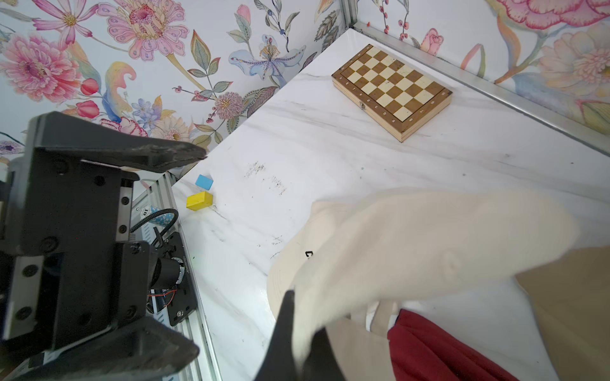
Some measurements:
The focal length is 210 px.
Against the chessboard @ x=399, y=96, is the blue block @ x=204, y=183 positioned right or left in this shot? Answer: left
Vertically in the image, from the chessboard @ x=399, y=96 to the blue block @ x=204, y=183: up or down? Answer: down
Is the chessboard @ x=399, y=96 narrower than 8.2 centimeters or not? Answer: no
